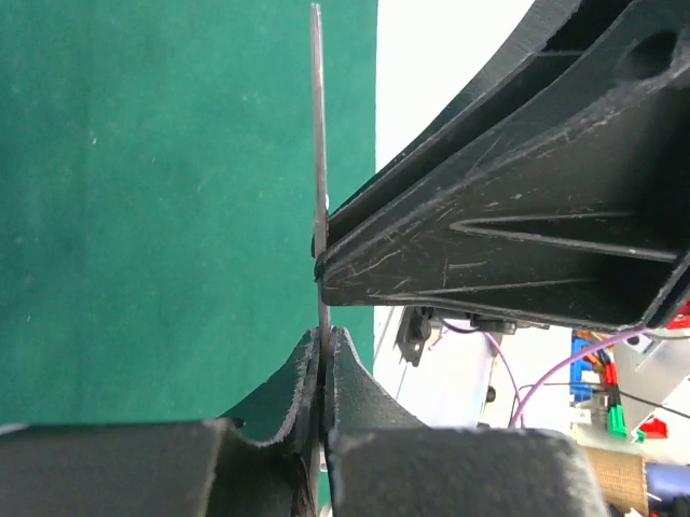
Is it the case that pixel column 120, row 418 lies farther from the camera than pixel column 466, row 340?
No
If you measured from the camera, how much farther would pixel column 426, row 410 be than pixel column 392, row 197? Tell me briefly.
The gap is 506mm.
please estimate depth for pixel column 341, row 376
Tell me briefly.
It's roughly 97mm from the lens.
Straight-line distance, pixel column 426, row 410 to pixel column 372, row 161? Tell me briefly.
They're about 375mm apart.
What's the distance from my viewpoint to pixel column 147, row 285? Tell me briefly.
It's about 215mm away.
